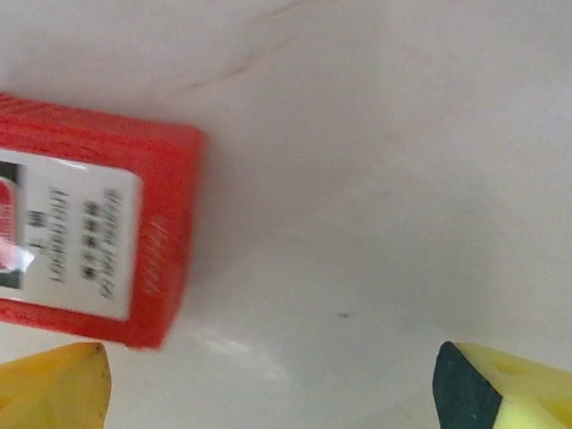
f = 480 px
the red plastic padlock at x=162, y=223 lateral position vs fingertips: left: 0.02 m
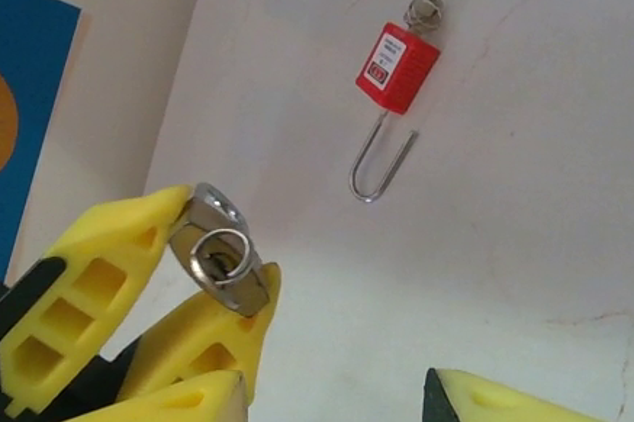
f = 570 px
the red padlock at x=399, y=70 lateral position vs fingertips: right: 0.04 m
